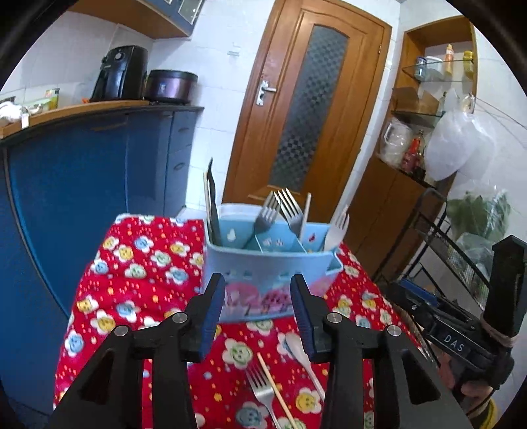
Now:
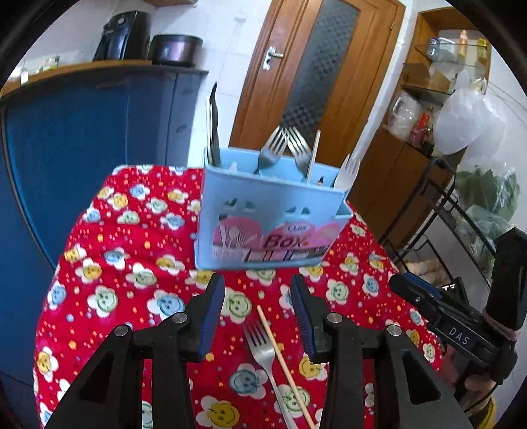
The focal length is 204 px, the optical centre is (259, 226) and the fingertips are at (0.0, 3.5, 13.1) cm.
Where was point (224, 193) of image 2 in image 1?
[224, 266]
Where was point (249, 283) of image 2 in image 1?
[249, 334]
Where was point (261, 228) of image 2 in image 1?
[259, 290]
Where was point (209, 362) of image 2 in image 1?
[217, 402]
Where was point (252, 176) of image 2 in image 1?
[249, 251]
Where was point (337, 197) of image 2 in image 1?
[327, 258]
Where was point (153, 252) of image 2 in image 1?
[162, 306]
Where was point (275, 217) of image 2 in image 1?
[271, 281]
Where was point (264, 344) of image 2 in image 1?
[264, 385]
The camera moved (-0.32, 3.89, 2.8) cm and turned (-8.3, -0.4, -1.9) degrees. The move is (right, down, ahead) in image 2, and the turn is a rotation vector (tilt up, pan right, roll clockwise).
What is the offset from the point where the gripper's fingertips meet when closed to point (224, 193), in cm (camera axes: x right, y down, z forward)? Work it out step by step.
Match in image 1: (224, 266)
Lens distortion: small
Corrected for the turn = (224, 266) rotated by (8.3, 0.4, 1.9) degrees = (225, 235)
Disparity in y = 235 - 193 = 42 px
Pixels from centre = 235 - 226 = 9 px
Depth = (focal length * move down - pixels from centre * move ahead) / disparity = (204 * 3.89 - 9 * 2.8) / 42 = (793.56 - 25.2) / 42 = 768.36 / 42 = 18.3 cm
Right of the camera = (x - centre x) * depth / focal length = (224 - 259) * 18.3 / 204 = -3.1 cm
Down from the camera = (y - centre y) * depth / focal length = (193 - 226) * 18.3 / 204 = -3.0 cm
Offset = (right, down, depth) - fingertips = (-3.1, -3.0, 18.3) - (0.0, 3.5, 13.1) = (-3.1, -6.5, 5.2) cm
Between the fingers? no
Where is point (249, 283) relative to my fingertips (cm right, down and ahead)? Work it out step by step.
Match in image 1: (249, 334)
Lens distortion: too large to triangulate
Depth ≈ 23.3 cm
Right of the camera ≈ -1.2 cm
Down from the camera ≈ 6.7 cm
Offset = (right, down, depth) - fingertips = (-1.2, 6.7, 23.3) - (0.0, 3.5, 13.1) = (-1.2, 3.2, 10.2) cm
Between the fingers? no
